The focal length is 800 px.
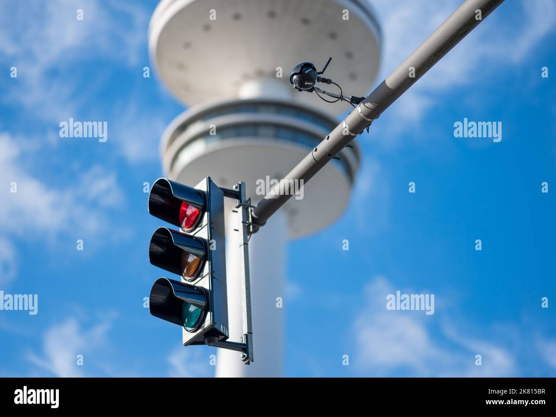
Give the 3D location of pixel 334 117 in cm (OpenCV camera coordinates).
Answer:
(290, -467, 4112)

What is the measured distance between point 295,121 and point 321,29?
16.9ft

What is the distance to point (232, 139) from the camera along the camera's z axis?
130 ft

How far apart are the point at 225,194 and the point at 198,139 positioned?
3108 centimetres

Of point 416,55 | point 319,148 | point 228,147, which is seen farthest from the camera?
point 228,147

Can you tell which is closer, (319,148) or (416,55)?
(416,55)

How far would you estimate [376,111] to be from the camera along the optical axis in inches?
310

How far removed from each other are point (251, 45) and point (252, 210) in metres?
33.0

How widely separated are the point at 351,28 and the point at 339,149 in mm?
34197

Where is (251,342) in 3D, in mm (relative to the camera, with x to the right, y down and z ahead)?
(-279, 1393, 8329)

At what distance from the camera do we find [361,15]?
41.4 meters

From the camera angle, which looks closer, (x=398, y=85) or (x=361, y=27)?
(x=398, y=85)

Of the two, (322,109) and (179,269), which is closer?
(179,269)

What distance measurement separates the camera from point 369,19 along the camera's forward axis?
42.0 meters

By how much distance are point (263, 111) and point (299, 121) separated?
1884 millimetres

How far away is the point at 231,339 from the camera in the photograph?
41537 millimetres

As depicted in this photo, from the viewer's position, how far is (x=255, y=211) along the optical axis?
948 centimetres

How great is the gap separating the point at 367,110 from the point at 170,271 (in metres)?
2.61

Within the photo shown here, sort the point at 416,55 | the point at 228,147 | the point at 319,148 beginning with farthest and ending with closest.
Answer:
the point at 228,147
the point at 319,148
the point at 416,55

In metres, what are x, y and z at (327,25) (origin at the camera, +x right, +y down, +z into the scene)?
(2.52, -9.36, 40.84)

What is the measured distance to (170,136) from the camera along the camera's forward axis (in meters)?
41.7

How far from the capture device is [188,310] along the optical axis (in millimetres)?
7818

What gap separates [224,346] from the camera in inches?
311
